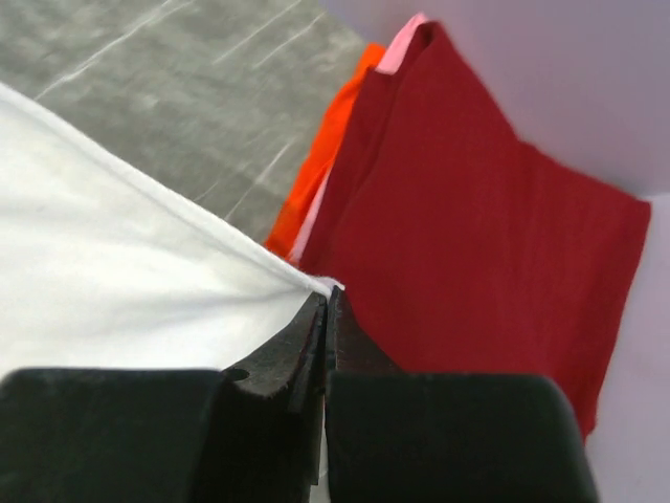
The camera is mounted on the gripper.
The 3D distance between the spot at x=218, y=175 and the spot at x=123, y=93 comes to 7.0 centimetres.
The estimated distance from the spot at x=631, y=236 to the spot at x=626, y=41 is 15.8 centimetres.
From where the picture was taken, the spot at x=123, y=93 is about 23.7 centimetres away.
